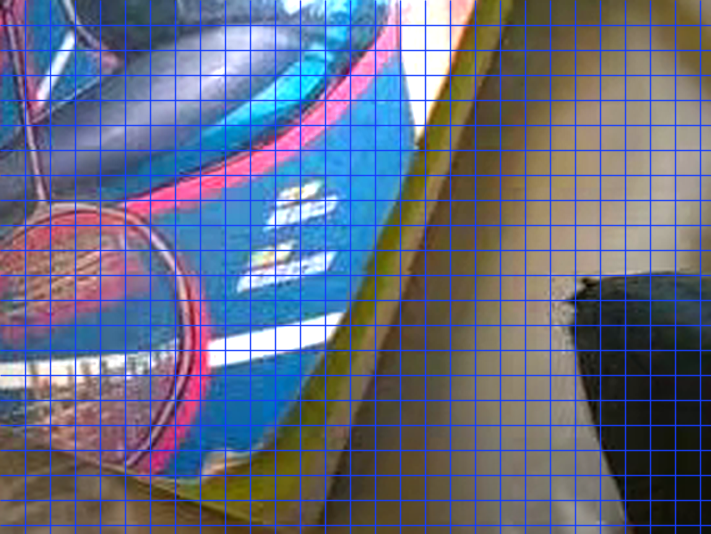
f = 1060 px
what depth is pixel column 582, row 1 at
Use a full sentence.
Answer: The camera depth at pixel column 582, row 1 is 16.8cm.
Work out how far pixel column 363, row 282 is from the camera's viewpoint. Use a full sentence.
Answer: The photo places pixel column 363, row 282 at a depth of 13.8cm.
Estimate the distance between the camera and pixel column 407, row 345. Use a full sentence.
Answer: From the lens, pixel column 407, row 345 is about 14.9cm away.
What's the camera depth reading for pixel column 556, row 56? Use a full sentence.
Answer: The camera sees pixel column 556, row 56 at a depth of 16.5cm.
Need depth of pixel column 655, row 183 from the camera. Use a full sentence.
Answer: Pixel column 655, row 183 has a depth from the camera of 15.3cm.
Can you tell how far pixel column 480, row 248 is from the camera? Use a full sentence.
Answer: Pixel column 480, row 248 appears at a camera distance of 15.3cm.
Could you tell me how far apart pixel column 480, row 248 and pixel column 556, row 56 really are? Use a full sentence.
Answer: Measured in 3D, the distance from pixel column 480, row 248 to pixel column 556, row 56 is 3.5cm.
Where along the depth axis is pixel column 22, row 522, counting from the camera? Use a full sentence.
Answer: Looking through the camera, pixel column 22, row 522 is about 14.8cm away.
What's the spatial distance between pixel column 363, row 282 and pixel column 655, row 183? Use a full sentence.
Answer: From pixel column 363, row 282 to pixel column 655, row 183 it is 4.7cm.
